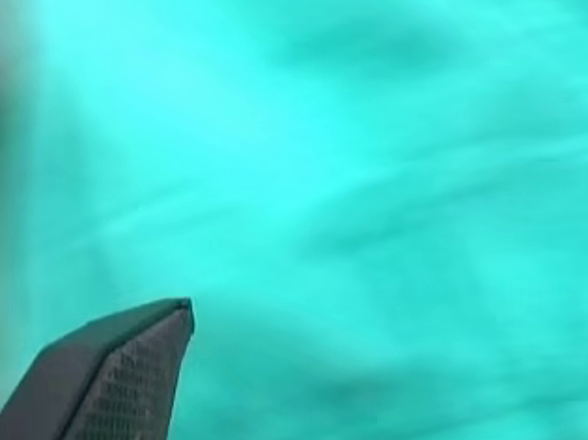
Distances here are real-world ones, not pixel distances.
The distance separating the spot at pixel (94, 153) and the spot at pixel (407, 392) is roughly 4 inches.
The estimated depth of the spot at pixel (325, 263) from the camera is 6 inches.
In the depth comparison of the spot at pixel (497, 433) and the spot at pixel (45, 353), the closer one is the spot at pixel (45, 353).
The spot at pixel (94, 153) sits 7 inches from the camera.
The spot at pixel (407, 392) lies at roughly 6 inches from the camera.
